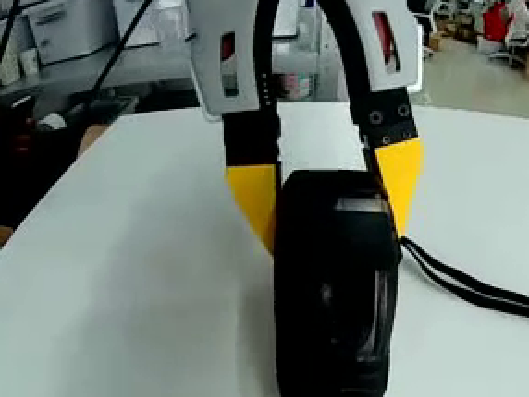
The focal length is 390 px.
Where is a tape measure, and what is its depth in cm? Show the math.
Pixel: (337, 300)
Endpoints: (276, 308), (394, 308)
Size in the image = 394 - 276 = 118 px
Real size ≈ 4.2 cm
Depth = focal length · real size / size in the image = 390 · 4.2 / 118 = 13.9 cm
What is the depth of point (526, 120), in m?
0.46
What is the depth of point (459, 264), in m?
0.23
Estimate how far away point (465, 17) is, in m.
4.50
